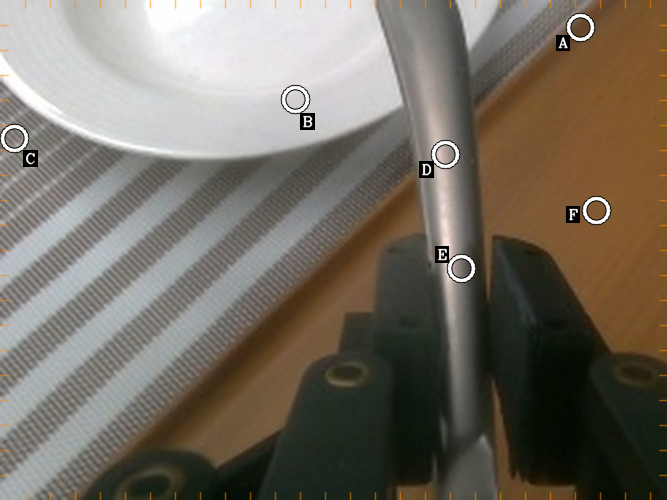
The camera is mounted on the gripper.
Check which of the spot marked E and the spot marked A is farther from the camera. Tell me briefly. the spot marked A
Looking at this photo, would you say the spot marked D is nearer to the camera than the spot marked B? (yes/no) Yes
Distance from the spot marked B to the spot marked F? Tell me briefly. Roughly 117 millimetres.
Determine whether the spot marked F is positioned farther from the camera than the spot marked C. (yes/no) No
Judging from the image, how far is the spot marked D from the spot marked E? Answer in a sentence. My estimate is 20 millimetres.
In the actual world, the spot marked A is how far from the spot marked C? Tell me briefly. Looks like 236 millimetres.
